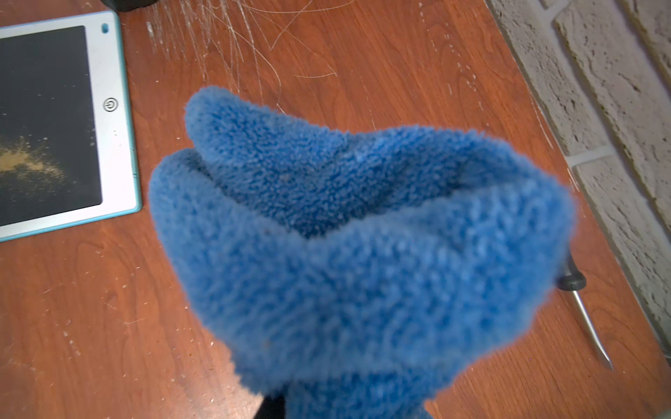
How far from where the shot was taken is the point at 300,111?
0.233m

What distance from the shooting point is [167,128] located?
0.220 metres

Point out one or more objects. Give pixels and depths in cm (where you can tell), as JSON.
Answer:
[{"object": "screwdriver", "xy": [580, 308], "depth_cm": 21.8}, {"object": "bunched blue cloth", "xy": [363, 254]}]

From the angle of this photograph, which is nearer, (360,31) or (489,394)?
(489,394)

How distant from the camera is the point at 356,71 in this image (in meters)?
0.243

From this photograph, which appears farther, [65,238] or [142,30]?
[142,30]

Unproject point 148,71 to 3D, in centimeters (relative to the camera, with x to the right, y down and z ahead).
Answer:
(-17.2, -12.2, 22.6)

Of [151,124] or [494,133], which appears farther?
[494,133]

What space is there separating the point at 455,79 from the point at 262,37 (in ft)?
0.680

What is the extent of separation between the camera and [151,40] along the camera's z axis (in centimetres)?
23.0

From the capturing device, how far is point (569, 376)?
21.8 cm

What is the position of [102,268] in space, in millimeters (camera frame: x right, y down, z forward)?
(-192, 49, 200)

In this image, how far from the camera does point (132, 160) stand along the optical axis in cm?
21.1

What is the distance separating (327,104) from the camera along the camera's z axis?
23.6cm

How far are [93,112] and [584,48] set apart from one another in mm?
457

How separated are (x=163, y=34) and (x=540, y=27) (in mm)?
378

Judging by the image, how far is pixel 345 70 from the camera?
24.2 cm

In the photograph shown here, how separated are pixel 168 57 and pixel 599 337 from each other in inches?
19.06
